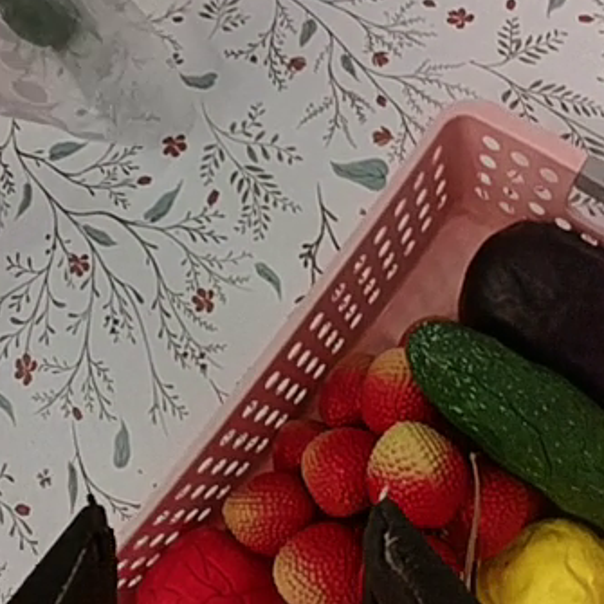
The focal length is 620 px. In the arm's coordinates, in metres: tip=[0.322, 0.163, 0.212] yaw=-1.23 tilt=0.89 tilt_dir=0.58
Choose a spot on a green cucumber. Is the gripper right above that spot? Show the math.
Green cucumber: at (541, 426)
Where the gripper would land: (341, 490)
Offset right in the image: about 0.076 m
Offset up in the image: about 0.016 m
Image right, in the arm's axes = (cos(yaw), sin(yaw)) = (cos(-1.23), sin(-1.23)) = (0.334, -0.942)
Image up, in the arm's axes = (-sin(yaw), cos(yaw)) = (0.942, 0.334)
Move = offset right * image right + offset up * image up = 0.076 * (0.334, -0.942) + 0.016 * (0.942, 0.334) = (0.040, -0.066) m
New position = tip + move = (0.322, 0.163) + (0.040, -0.066) = (0.362, 0.097) m
Length of the move = sqrt(0.040^2 + (-0.066)^2) = 0.077 m
Lined up (within 0.02 m)? 0.077 >= 0.02, so no
